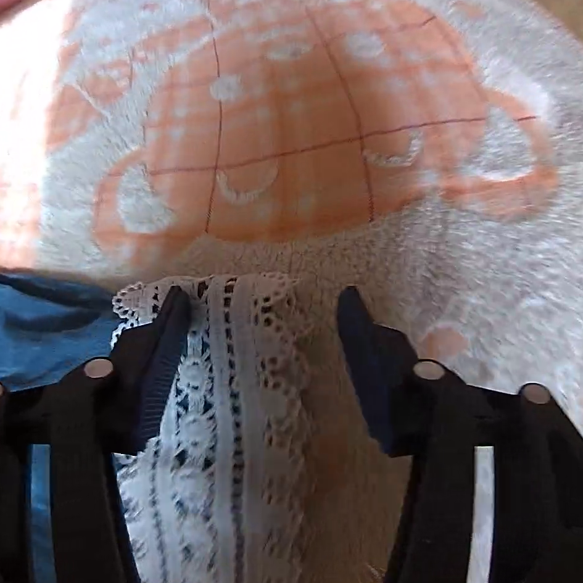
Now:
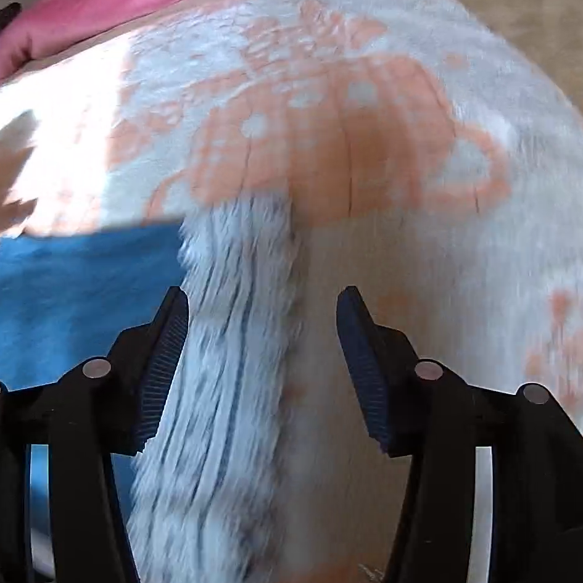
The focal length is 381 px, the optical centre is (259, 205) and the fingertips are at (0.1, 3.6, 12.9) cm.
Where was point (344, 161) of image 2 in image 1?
[353, 134]
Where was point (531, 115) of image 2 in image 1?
[567, 81]
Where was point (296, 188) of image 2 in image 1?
[291, 172]
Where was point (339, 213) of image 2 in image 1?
[356, 205]
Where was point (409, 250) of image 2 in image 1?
[455, 261]
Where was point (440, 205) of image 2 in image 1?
[485, 195]
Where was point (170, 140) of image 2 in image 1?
[121, 110]
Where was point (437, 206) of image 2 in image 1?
[480, 198]
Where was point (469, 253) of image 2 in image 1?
[526, 263]
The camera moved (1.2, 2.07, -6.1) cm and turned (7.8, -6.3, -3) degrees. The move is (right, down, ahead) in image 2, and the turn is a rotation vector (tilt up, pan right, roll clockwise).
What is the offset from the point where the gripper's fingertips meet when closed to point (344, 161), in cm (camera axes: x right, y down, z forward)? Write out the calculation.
In image 1: (353, 134)
Lens distortion: small
With the camera's turn undone = (353, 134) rotated by (-7.8, 6.3, 3) degrees = (399, 191)
Disparity in x = 399 − 344 = 55 px
Pixels from centre = 399 − 259 = 140 px
Depth = (focal length × move right − pixels from centre × move ahead) / disparity = (381 × 1.2 − 140 × (-6.1)) / 55 = (457.2 − (-854)) / 55 = 1311.2 / 55 = 23.8 cm
Right of the camera ≈ 5.5 cm
Down from the camera ≈ -2.8 cm
Offset = (right, down, depth) − fingertips = (5.5, -2.8, 23.8) − (0.1, 3.6, 12.9) = (5.4, -6.4, 10.9) cm
If I closed now, would that point be between the fingertips? no
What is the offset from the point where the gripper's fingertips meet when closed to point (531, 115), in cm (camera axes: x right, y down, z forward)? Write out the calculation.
In image 1: (567, 81)
Lens distortion: too large to triangulate
Estimated depth ≈ 20.5 cm
Right of the camera ≈ 18.5 cm
Down from the camera ≈ -6.1 cm
Offset = (right, down, depth) − fingertips = (18.5, -6.1, 20.5) − (0.1, 3.6, 12.9) = (18.4, -9.7, 7.6) cm
If I closed now, would that point be between the fingertips? no
